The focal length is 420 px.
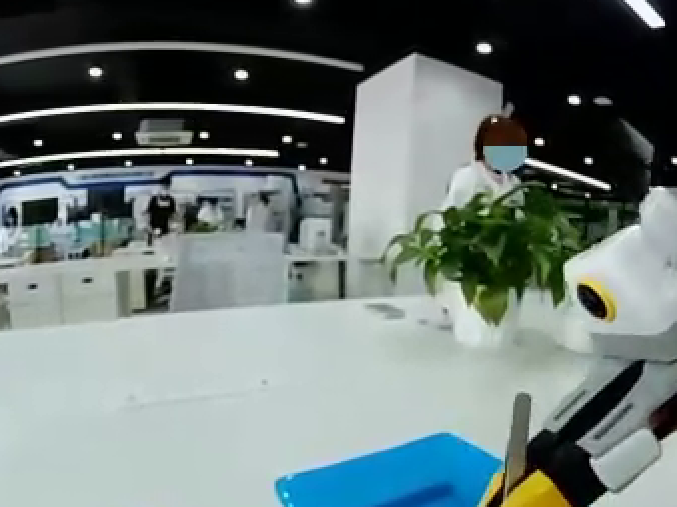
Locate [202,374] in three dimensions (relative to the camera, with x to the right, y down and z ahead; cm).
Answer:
(-22.3, 18.6, 63.6)

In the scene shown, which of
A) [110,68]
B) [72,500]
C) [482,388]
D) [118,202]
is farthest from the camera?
[118,202]

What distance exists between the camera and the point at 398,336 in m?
0.871

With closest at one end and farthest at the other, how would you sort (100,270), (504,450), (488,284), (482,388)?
(504,450), (482,388), (488,284), (100,270)

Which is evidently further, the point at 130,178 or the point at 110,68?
the point at 130,178

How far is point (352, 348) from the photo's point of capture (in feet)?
2.597

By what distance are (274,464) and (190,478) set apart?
0.087m

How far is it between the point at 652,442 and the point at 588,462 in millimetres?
32

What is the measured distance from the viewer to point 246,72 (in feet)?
13.928

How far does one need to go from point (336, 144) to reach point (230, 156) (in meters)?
1.377

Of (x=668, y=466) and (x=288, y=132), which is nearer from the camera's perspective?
(x=668, y=466)

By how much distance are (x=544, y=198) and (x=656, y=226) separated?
639 millimetres

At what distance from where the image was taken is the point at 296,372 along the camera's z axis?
656 millimetres

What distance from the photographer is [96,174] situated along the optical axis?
15.812ft

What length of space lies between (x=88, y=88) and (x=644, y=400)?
528.4cm

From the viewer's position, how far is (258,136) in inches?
206.57

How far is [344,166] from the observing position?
541.6 centimetres

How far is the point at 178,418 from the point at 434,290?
587mm

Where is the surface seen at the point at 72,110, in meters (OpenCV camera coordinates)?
(-3.318, -1.875, 4.274)

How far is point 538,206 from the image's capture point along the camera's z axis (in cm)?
74.3

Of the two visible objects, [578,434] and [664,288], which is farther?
[578,434]

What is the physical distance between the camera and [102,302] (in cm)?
233.5

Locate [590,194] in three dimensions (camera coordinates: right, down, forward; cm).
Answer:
(282.1, -77.3, 418.5)
